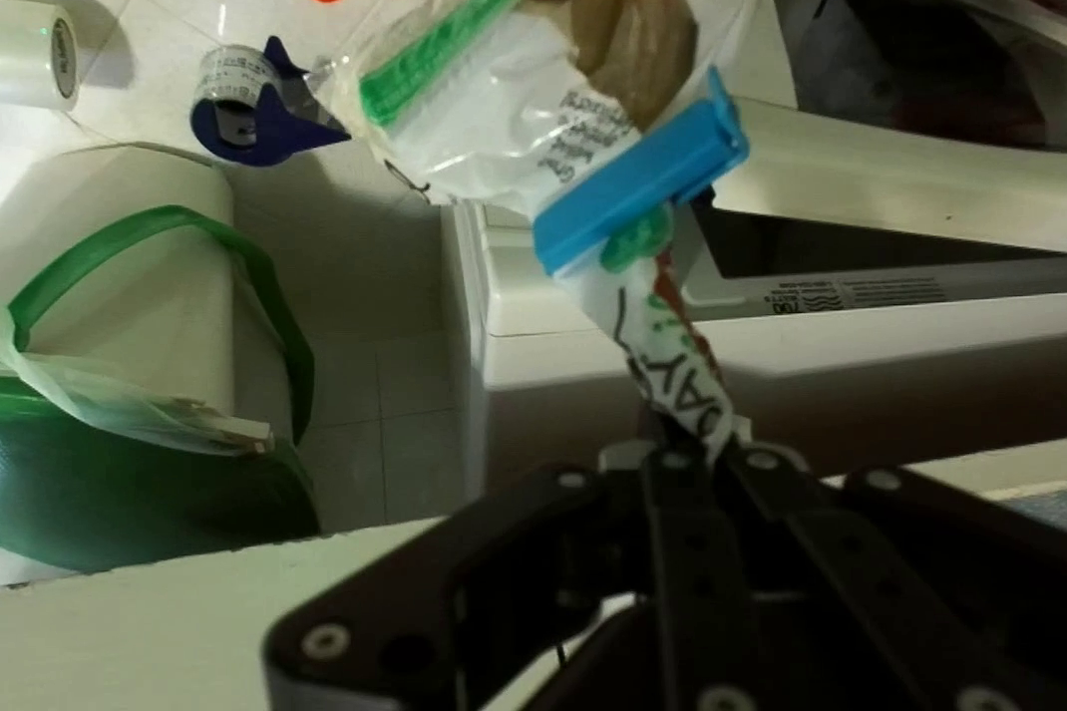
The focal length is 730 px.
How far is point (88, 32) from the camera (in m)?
0.443
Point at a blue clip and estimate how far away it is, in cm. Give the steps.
Location: (691, 151)
Edges: (544, 270), (735, 108)
Apparent size = √((735 − 544)² + (270 − 108)²) = 250 px
True size ≈ 4.5 cm
Depth = focal length × true size ÷ apparent size = 730 × 4.5 ÷ 250 = 13.1 cm
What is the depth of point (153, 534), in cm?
45.6
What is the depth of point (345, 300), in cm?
65.9
